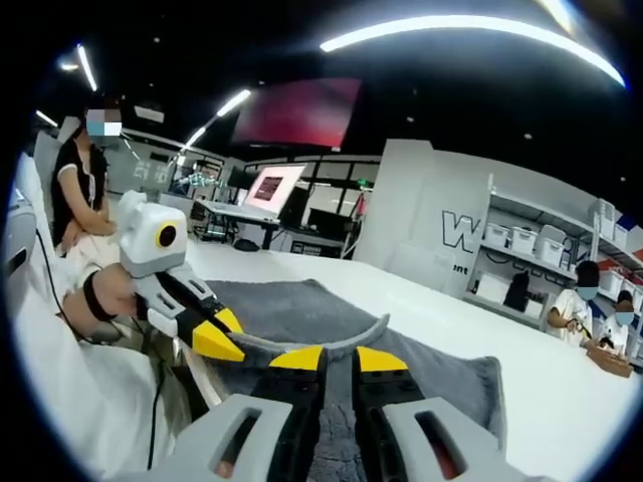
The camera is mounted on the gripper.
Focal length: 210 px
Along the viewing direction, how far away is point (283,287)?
Close to 430 millimetres.

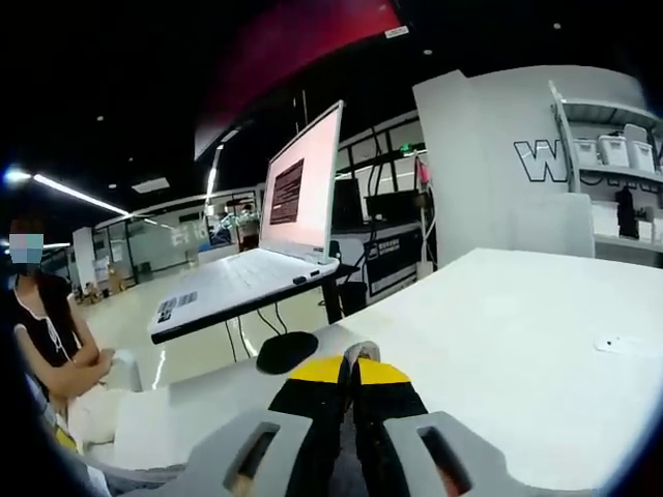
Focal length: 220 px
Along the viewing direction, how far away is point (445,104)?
Close to 1867 millimetres.

